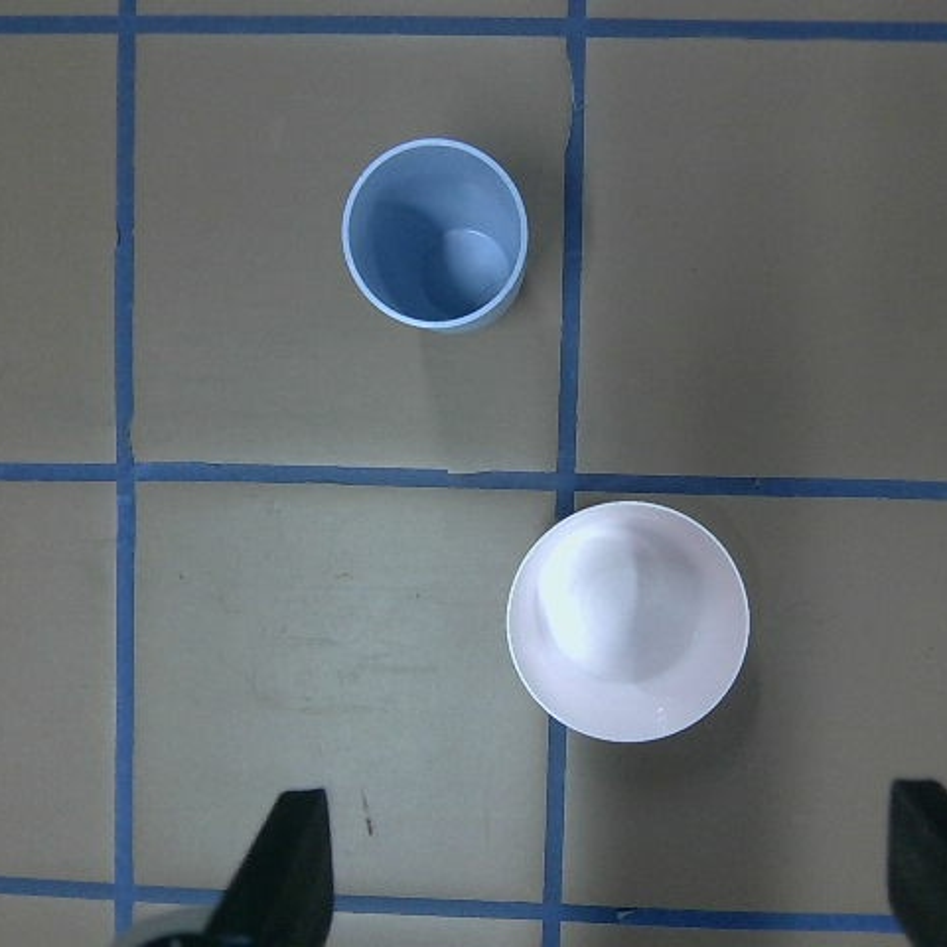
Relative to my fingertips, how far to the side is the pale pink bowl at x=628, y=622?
To line the gripper up with the pale pink bowl at x=628, y=622, it needs to move 1.4 inches right.
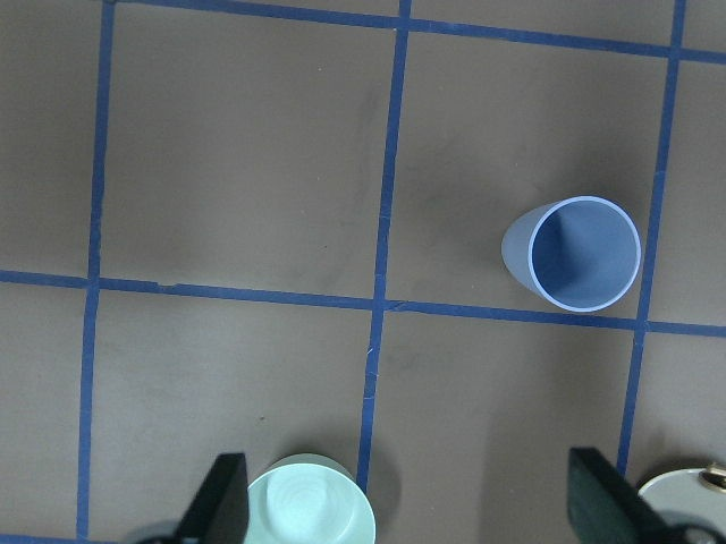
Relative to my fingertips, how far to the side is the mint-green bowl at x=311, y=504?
To line the gripper up with the mint-green bowl at x=311, y=504, it needs to move 2.4 inches left.
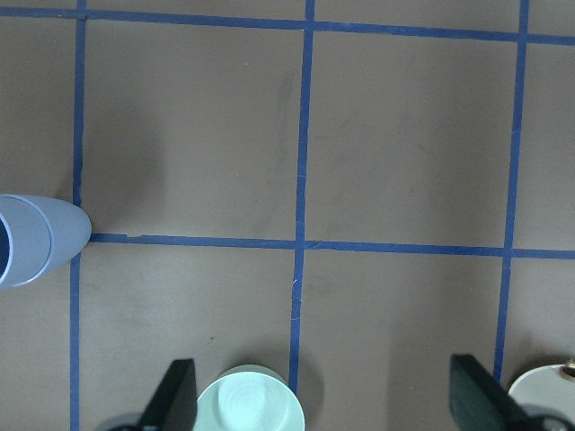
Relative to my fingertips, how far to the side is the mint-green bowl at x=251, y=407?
To line the gripper up with the mint-green bowl at x=251, y=407, it needs to move 2.2 inches left.
